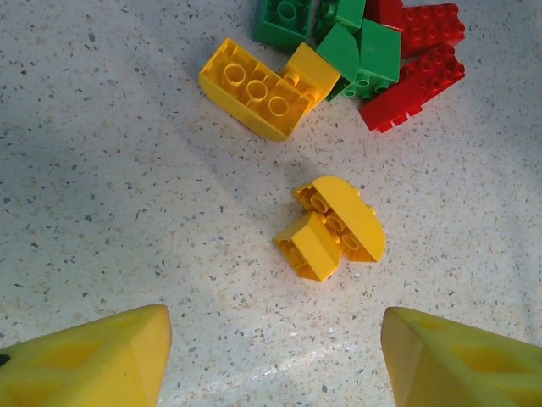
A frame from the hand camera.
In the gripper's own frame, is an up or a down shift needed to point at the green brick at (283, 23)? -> up
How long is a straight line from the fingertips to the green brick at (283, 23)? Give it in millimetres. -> 191 millimeters
